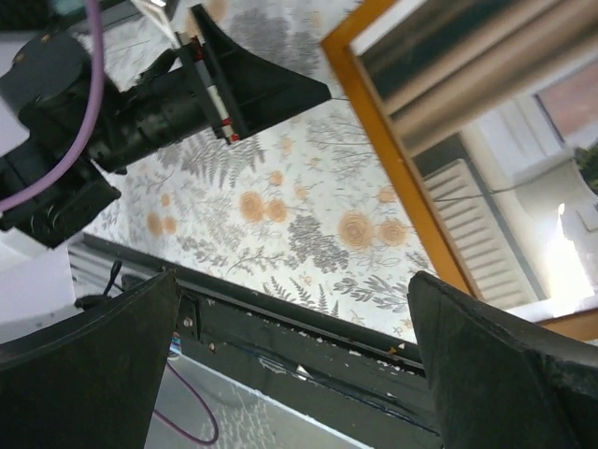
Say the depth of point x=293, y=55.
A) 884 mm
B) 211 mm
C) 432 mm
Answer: C) 432 mm
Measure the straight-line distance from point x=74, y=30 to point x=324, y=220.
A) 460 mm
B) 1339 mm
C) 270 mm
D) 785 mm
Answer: A) 460 mm
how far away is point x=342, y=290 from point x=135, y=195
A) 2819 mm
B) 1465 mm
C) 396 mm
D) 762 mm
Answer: C) 396 mm
